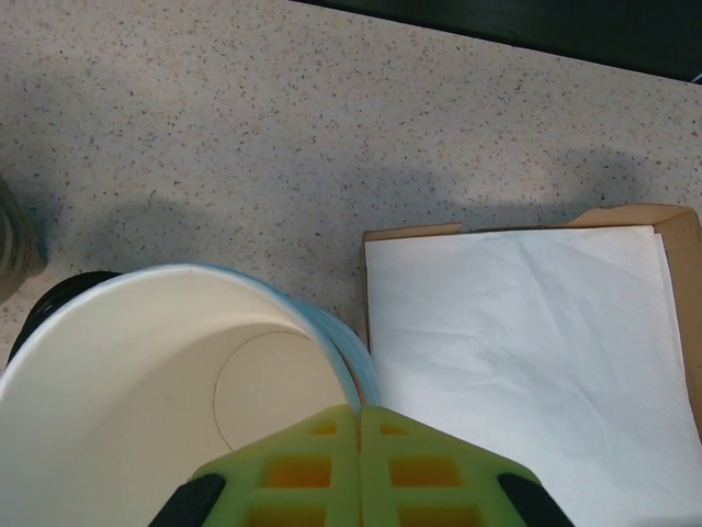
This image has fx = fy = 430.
The distance between the lens and pixel 400,253 is 11 inches.
The z-distance from the camera to pixel 339,167 is 13 inches.
In the depth comparison of pixel 452,276 and pixel 111,448, the closer one is pixel 111,448.
The camera sees pixel 433,378 at a depth of 10 inches.
Looking through the camera, pixel 76,247 is about 12 inches away.
The camera sees pixel 624,43 at a depth of 13 inches.
